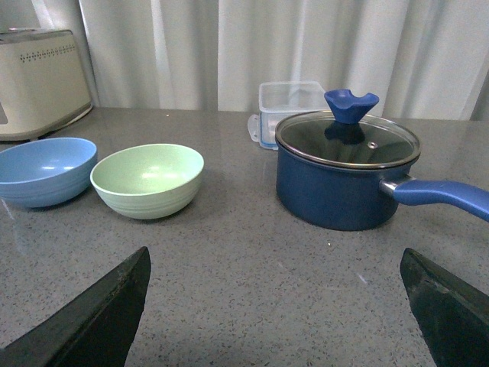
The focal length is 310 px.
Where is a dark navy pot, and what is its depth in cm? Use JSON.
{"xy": [345, 171], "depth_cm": 30.2}
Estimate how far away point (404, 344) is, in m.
0.231
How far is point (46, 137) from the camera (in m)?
0.605
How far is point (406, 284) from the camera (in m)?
0.097
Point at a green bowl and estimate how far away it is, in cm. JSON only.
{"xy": [147, 180], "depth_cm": 42.2}
